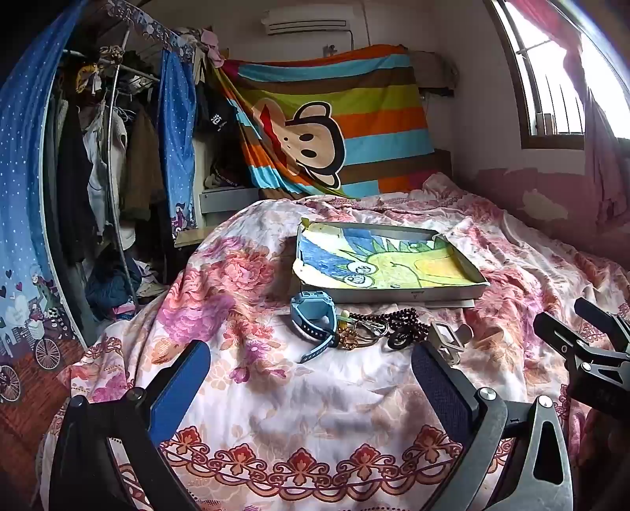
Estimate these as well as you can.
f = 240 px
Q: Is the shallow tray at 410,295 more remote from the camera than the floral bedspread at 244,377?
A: Yes.
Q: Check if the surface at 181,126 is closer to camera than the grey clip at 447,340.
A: No.
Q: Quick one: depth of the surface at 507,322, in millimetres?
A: 272 millimetres.
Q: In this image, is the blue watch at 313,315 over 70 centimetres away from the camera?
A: No.
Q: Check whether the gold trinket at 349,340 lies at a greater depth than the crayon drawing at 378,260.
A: No.
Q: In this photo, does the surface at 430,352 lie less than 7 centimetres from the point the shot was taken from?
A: No.
